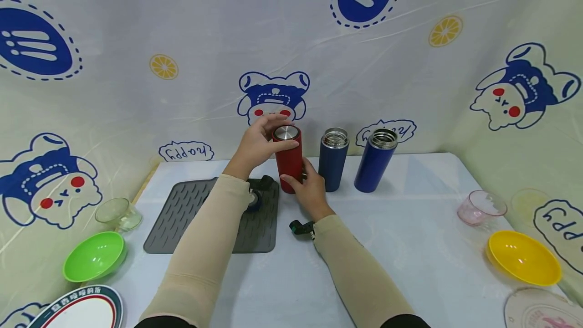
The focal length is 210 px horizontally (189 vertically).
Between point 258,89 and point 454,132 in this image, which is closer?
point 258,89

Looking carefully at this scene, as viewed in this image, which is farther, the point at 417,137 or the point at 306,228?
the point at 417,137

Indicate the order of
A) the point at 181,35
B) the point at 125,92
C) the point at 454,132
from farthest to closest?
the point at 454,132 → the point at 125,92 → the point at 181,35

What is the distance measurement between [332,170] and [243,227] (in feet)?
0.910

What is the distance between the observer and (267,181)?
0.465m

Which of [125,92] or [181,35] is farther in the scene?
[125,92]

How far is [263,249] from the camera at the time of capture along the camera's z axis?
0.499 metres

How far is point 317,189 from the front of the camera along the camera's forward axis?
0.503m

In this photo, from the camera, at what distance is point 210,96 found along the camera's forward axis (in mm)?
548

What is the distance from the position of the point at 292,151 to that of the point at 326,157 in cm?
8.6

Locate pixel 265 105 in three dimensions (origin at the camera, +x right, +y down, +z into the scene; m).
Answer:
(-0.074, -0.173, 0.578)

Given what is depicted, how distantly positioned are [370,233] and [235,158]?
37.3cm

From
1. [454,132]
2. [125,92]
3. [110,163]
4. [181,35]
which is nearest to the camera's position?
[181,35]

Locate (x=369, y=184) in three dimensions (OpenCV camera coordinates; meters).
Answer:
(0.206, 0.063, 0.579)

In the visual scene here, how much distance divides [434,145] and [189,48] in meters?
0.744

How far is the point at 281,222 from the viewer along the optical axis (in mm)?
547

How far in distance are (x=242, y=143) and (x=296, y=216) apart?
26.4 cm

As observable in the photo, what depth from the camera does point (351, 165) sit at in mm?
674

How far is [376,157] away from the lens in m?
0.508

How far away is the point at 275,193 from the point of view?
610mm

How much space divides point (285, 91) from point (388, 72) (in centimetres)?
25.9

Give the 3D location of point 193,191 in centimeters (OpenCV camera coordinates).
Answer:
(-29.3, 9.1, 62.7)

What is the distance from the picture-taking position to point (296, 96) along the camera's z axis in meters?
0.564
